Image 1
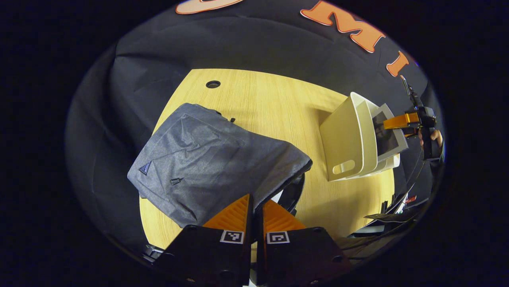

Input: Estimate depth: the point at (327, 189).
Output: Approximately 32 cm.
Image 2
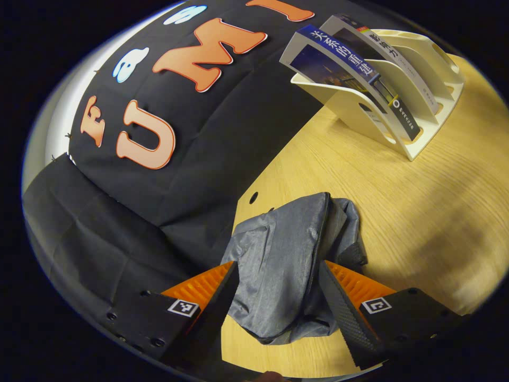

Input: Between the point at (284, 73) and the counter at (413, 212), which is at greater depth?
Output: The point at (284, 73).
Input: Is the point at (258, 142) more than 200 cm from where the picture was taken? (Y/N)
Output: N.
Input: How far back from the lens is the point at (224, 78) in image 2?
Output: Approximately 48 cm.
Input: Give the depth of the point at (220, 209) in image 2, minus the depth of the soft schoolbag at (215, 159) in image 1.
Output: 61 cm.
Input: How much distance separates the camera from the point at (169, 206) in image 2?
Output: Approximately 85 cm.
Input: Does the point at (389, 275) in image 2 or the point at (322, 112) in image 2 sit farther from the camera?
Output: The point at (322, 112) in image 2.
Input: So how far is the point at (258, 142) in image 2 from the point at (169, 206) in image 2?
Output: Approximately 61 cm.
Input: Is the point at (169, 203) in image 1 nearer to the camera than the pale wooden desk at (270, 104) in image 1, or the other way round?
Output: The point at (169, 203) in image 1.
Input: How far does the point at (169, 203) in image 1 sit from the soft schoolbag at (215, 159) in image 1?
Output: Approximately 16 cm.
